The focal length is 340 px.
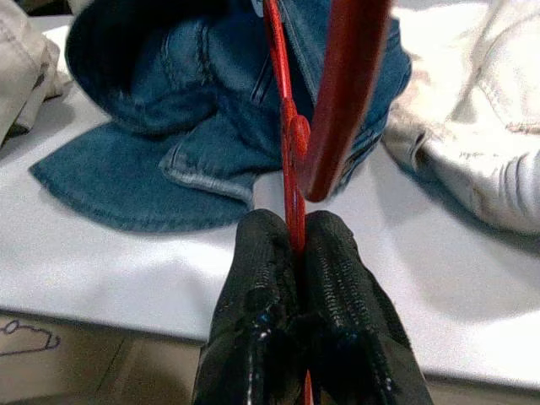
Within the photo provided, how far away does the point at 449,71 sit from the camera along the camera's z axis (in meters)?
0.36

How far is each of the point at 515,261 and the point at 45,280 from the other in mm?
295

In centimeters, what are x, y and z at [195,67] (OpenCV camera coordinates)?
(-5.8, -10.4, 26.3)

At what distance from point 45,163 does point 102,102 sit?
0.274 ft

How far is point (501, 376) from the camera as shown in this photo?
162 mm

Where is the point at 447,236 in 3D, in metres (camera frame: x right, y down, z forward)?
(0.115, 0.023, 0.222)

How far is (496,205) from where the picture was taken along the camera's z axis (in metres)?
0.20

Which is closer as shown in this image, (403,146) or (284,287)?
(284,287)

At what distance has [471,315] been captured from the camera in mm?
184

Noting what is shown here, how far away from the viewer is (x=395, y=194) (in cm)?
25.6

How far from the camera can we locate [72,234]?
252 millimetres

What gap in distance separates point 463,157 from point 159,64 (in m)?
0.23

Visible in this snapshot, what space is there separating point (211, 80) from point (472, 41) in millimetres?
341

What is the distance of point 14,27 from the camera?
0.37m

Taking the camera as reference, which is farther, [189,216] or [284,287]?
[189,216]

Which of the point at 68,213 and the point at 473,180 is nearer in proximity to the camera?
the point at 473,180

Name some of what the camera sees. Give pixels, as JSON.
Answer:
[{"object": "wire", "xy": [290, 134]}]

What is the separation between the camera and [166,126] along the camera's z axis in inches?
11.66
